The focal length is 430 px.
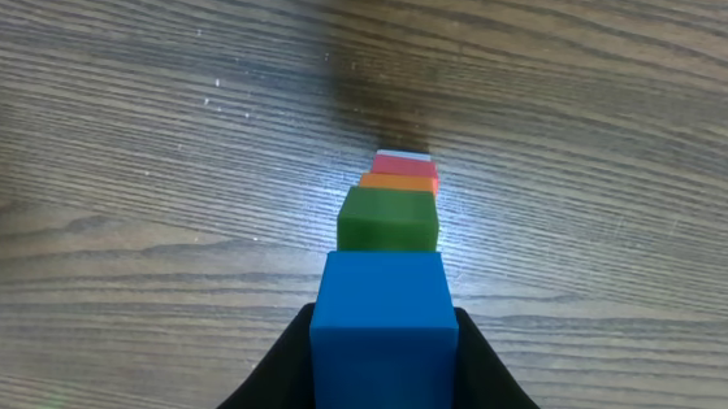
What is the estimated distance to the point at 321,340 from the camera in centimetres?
7.5

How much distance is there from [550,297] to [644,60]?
124mm

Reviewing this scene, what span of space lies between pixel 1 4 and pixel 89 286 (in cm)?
14.8

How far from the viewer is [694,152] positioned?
0.631 ft

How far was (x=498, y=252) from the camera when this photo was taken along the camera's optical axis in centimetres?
21.8

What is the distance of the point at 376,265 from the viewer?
92 millimetres

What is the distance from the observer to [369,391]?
0.078 m

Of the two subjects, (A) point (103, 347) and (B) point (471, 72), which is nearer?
(B) point (471, 72)

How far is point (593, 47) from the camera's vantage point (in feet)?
0.600

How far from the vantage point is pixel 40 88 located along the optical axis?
214 mm

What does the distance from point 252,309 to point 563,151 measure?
7.26 inches

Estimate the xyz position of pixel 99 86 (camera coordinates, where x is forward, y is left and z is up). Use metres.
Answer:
(0.210, 0.129, 0.058)

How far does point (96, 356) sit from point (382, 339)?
0.261 m

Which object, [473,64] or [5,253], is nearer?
[473,64]

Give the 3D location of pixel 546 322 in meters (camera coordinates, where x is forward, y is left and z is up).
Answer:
(0.228, -0.100, -0.064)

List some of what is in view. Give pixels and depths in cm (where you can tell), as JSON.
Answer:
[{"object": "orange cube", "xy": [397, 182]}, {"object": "green cube", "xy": [388, 223], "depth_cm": 11.0}, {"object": "blue cube", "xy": [384, 333], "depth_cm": 7.5}]

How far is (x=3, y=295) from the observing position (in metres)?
0.256

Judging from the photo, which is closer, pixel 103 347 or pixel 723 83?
pixel 723 83
